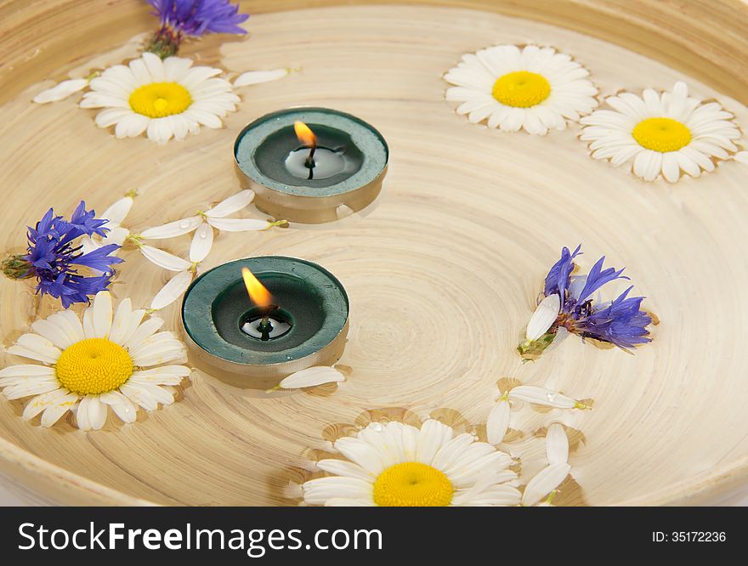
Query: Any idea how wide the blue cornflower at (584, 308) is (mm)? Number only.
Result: 27
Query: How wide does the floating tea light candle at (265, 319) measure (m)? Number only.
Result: 0.039
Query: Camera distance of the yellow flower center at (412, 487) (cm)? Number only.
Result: 34.8
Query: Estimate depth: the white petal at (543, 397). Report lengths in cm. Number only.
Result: 37.2
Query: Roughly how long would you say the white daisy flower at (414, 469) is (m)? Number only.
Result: 0.047
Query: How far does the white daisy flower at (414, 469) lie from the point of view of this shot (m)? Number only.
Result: 0.353
